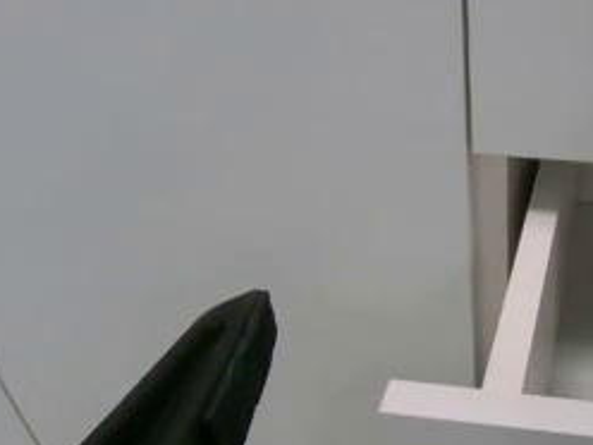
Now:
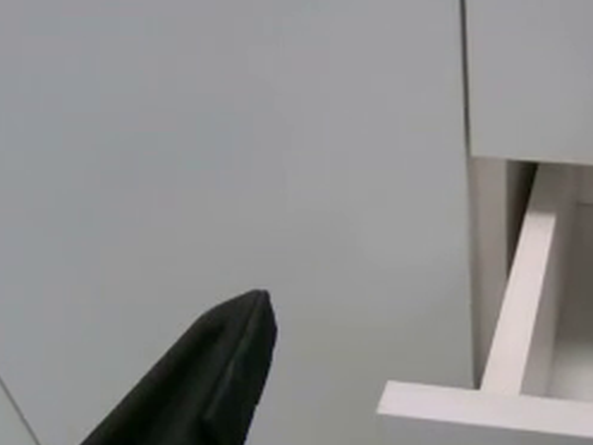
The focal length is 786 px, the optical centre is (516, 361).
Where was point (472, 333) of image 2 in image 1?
[473, 331]
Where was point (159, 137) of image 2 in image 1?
[158, 134]
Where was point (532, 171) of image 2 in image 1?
[533, 168]
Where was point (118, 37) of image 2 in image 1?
[117, 33]
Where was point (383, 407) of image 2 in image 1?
[385, 406]
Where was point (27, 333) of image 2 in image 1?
[26, 331]
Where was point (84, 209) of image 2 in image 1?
[83, 206]
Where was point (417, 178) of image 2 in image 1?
[418, 175]
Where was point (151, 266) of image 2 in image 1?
[151, 264]
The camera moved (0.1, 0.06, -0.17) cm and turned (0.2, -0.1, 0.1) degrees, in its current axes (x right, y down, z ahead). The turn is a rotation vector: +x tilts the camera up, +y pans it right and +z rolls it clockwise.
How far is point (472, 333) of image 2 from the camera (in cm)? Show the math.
Match in image 1: (473, 331)
Lens distortion: small
Corrected for the turn = (473, 331) rotated by (-0.2, 0.1, -0.1) degrees = (474, 334)
Shift in x = 474 - 472 = 2 px, too small to triangulate
Depth by eye ≈ 49.7 cm
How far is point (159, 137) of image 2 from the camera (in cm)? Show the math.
Match in image 1: (158, 134)
Lens distortion: small
Corrected for the turn = (158, 134) rotated by (-0.2, 0.1, -0.1) degrees = (160, 138)
Shift in x = 160 - 159 = 1 px, too small to triangulate
Depth by eye ≈ 43.9 cm
